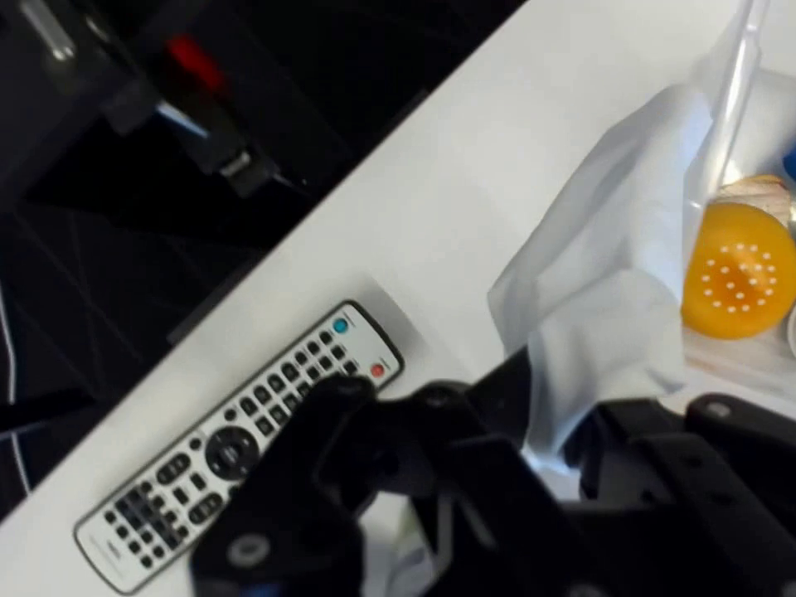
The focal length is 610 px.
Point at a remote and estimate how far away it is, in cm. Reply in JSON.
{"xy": [214, 489], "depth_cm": 33.6}
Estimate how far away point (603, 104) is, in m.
0.352
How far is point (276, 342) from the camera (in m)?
0.359
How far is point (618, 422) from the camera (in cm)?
11.8
